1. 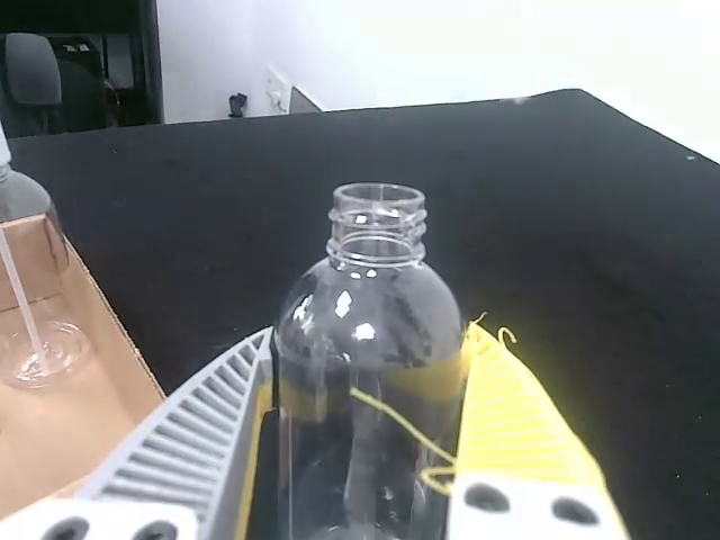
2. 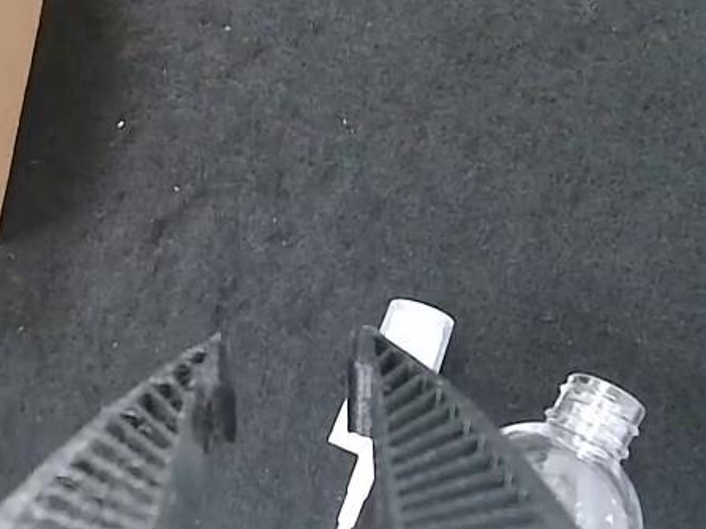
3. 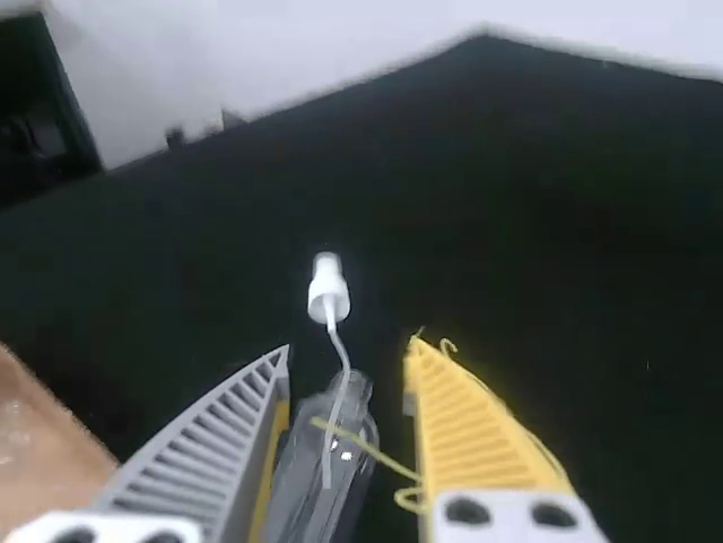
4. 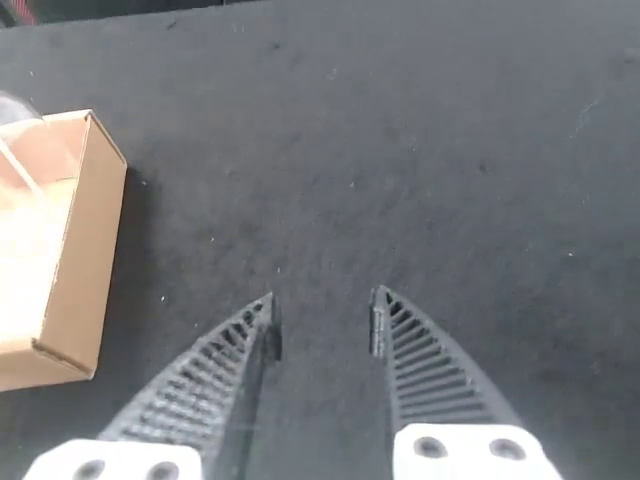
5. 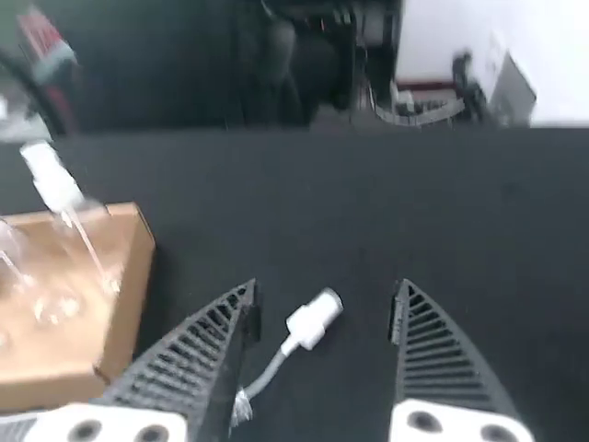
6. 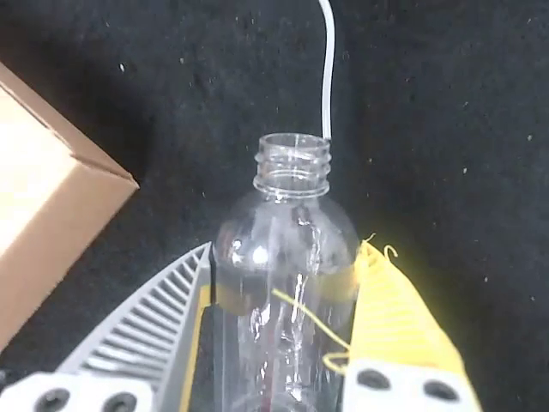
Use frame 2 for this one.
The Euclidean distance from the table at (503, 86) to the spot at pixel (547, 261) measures 5.6 cm.
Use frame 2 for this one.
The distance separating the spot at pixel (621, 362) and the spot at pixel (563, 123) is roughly 7.2 cm.
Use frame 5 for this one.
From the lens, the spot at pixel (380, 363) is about 29.0 cm away.
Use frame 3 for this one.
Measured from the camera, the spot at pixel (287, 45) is 116.0 cm away.
